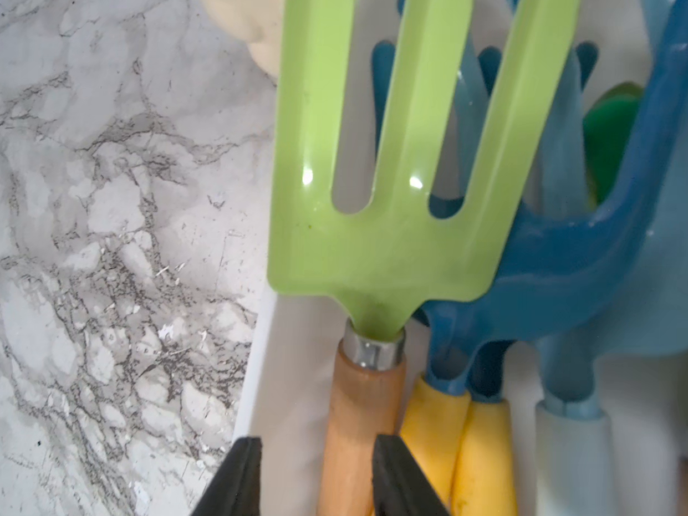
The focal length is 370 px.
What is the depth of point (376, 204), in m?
0.10
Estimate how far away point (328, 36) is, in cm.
8.7
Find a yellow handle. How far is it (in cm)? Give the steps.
Pixel: (483, 481)
Opposite edges: (451, 497), (515, 492)
Size in pixels = sqrt((515 - 451)**2 + (497 - 492)**2) = 64 px
Real size ~ 1.9 cm
Distance from the camera = focal length * real size / size in pixels = 370 * 1.9 / 64 = 11.0 cm
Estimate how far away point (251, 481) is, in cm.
8.5
